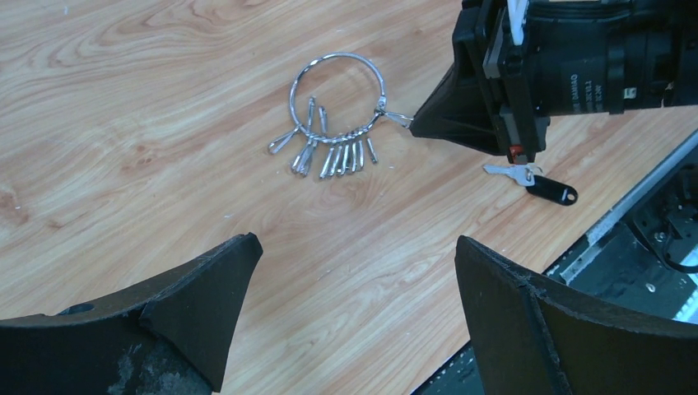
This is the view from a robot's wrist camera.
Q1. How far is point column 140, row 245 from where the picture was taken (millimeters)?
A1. About 259 mm.

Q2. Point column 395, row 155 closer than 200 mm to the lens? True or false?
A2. False.

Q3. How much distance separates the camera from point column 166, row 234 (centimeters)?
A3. About 26.5 cm.

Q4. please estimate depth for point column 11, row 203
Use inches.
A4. About 9.7 in.

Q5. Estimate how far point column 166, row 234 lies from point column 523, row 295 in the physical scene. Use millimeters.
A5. About 254 mm.

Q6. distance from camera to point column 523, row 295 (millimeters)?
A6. About 89 mm.

